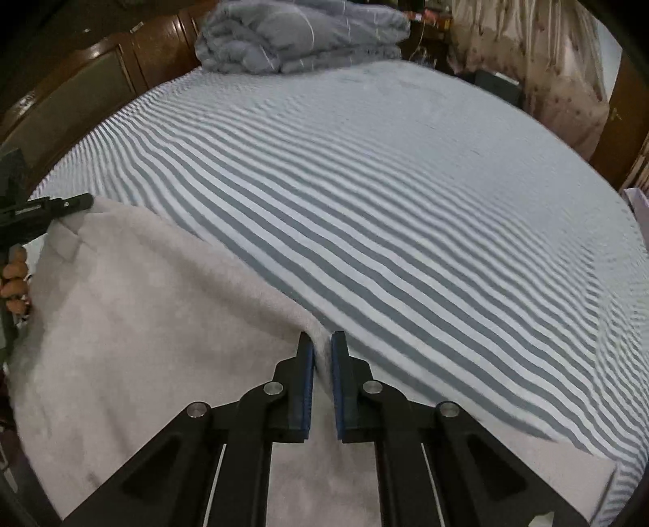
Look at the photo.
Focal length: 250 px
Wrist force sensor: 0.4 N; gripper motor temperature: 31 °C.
Question: The surface at column 260, row 171 or the surface at column 288, row 250, which one's closer?
Answer: The nearer one is the surface at column 288, row 250.

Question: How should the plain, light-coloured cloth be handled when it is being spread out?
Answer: Grip an edge and pull gently.

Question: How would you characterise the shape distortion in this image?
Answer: The image shows strong wide-angle curvature.

Question: How far does the surface at column 462, row 340 lie from the point of view of this shot in cm?
Answer: It's about 17 centimetres away.

Question: what depth is the grey-and-white striped bedsheet at column 406, row 223 at
I need it in cm.
Answer: Around 24 centimetres.

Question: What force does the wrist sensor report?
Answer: 0.4 N

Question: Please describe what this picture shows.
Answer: A robotic gripper is positioned at a plain, light-coloured cloth lying on a bed with a striped sheet, while a folded grey blanket rests at the far end and part of another black device and a person's fingers appear at the left.

